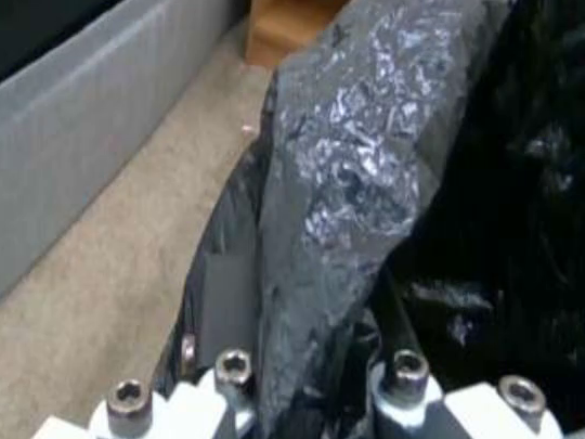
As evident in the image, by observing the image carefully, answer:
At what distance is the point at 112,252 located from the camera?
27.80 inches

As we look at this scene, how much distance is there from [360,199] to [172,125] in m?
0.86

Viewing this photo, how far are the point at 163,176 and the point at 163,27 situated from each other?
176 millimetres

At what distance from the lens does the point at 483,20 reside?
0.12 metres

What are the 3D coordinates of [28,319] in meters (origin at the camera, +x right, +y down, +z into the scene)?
(-0.318, 0.090, 0.606)

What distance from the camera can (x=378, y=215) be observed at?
4.08 inches

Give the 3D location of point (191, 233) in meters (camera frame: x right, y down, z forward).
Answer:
(-0.148, 0.015, 0.763)

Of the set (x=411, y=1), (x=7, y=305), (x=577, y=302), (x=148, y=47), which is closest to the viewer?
(x=411, y=1)

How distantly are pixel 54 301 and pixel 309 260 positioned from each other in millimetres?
615

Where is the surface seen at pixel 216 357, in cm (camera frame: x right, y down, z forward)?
(-1.5, 2.0, 10.1)

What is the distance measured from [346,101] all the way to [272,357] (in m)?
0.04

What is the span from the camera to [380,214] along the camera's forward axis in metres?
0.10

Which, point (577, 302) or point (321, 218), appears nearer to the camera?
point (321, 218)

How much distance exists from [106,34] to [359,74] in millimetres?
668

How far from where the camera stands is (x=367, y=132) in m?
0.11

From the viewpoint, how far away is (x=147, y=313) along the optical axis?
2.148ft

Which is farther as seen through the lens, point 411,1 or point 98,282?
point 98,282

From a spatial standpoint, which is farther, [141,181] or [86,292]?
[141,181]

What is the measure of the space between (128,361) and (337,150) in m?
0.55

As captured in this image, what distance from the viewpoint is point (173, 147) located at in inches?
34.78

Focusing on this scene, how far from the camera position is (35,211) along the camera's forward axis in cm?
63.1

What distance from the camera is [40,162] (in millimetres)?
615

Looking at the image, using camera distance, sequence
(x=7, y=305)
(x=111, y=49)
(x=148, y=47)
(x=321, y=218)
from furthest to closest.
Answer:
(x=148, y=47)
(x=111, y=49)
(x=7, y=305)
(x=321, y=218)
